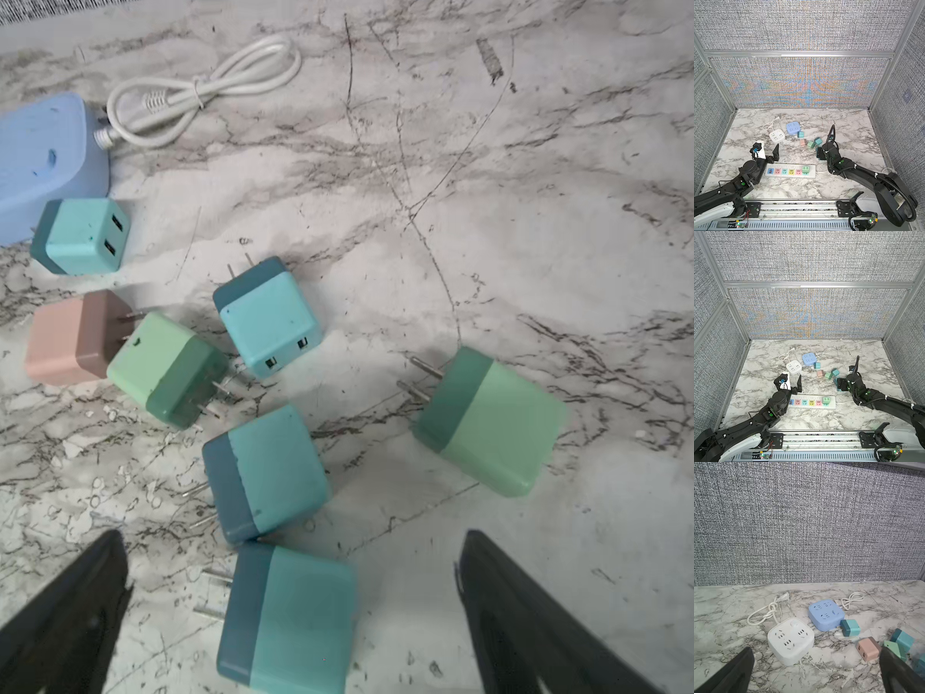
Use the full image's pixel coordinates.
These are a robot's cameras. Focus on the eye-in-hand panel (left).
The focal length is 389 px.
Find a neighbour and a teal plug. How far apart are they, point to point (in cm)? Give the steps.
Neighbour: at (265, 474), depth ≈ 15.8 cm
Teal plug: at (286, 619), depth ≈ 13.8 cm
Gap in the image plane ≈ 4.3 cm
Depth gap = 15.8 − 13.8 = 2.0 cm
Straight-line distance = √(gap in the image plane² + depth gap²) = √(4.3² + 2.0²) = 4.7 cm
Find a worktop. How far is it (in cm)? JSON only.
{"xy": [658, 301], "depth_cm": 18.4}
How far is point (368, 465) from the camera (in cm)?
17.8
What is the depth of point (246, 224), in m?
0.246
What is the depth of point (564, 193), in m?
0.216
